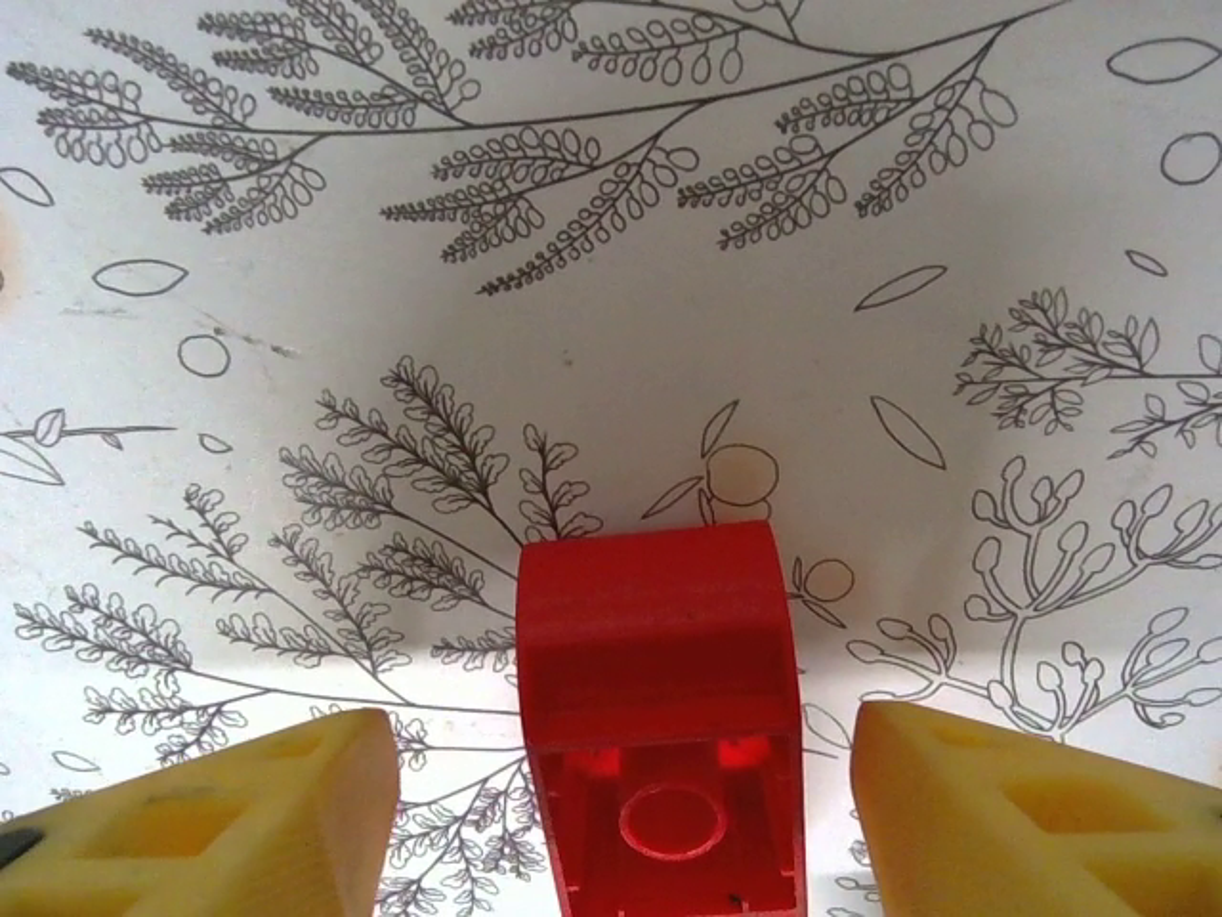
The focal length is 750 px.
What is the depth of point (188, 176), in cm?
8.3
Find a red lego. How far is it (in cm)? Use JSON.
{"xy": [655, 639], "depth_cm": 8.6}
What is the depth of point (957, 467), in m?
0.095
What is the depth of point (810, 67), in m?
0.078
